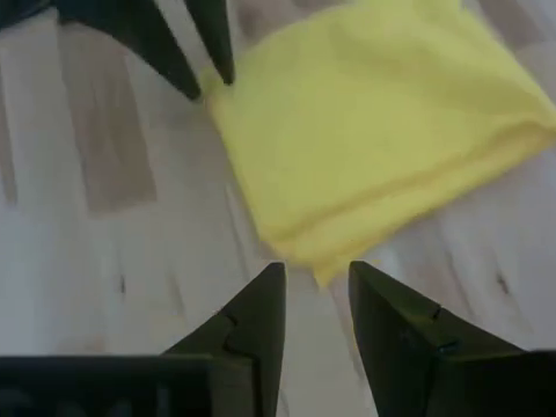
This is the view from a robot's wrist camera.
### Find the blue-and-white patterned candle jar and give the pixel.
Can't see any blue-and-white patterned candle jar

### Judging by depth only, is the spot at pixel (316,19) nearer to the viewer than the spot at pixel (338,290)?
No

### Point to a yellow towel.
(372,129)

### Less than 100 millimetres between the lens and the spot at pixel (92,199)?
No

